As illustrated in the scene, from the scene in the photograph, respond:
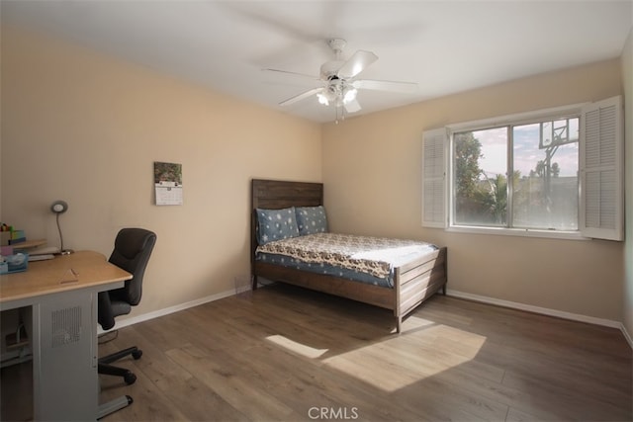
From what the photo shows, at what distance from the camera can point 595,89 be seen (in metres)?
2.79

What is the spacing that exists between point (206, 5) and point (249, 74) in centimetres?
108

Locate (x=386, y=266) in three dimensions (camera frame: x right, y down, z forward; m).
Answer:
(0.65, 0.52, 2.66)

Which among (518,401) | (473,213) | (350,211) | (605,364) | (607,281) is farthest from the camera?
(350,211)

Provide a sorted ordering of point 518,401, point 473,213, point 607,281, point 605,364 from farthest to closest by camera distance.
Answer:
point 473,213 > point 607,281 > point 605,364 > point 518,401

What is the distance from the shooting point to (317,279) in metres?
3.21

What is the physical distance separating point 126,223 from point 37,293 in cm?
155

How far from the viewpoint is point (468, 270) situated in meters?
3.56

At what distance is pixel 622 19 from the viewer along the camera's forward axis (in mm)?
2127

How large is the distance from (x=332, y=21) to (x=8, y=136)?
2658mm

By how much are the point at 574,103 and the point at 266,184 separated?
11.8ft

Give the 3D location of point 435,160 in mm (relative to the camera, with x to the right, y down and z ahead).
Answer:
(1568, -663, 3752)

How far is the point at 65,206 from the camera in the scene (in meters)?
2.43

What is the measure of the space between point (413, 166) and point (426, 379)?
2.76 m

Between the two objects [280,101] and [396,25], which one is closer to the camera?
[396,25]

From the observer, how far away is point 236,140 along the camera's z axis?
12.3 feet

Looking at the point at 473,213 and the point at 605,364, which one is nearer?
the point at 605,364

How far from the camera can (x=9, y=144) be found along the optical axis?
7.28 ft

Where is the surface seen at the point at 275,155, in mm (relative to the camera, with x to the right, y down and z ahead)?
(-618, -834, 4293)

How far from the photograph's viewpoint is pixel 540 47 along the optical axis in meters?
2.52

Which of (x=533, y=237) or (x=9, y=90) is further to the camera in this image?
(x=533, y=237)

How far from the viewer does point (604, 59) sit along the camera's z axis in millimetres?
2729

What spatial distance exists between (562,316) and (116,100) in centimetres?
497
